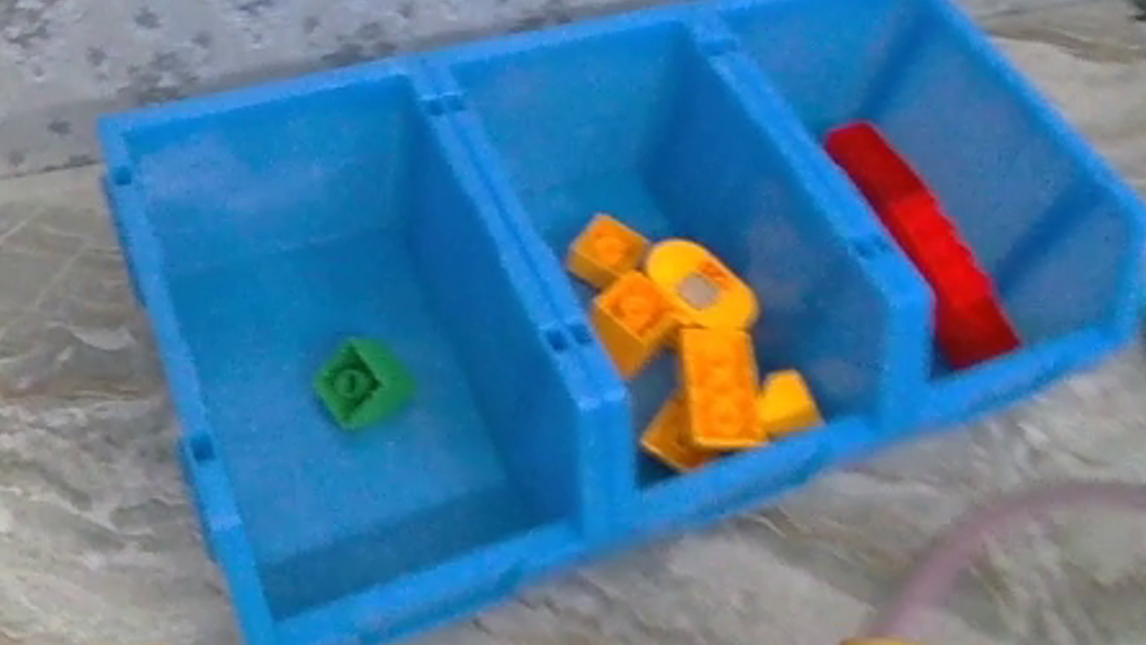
The blue bin at (402, 589) measures 249 millimeters across.
The blue bin at (402, 589) appears at a camera distance of 396 millimeters.
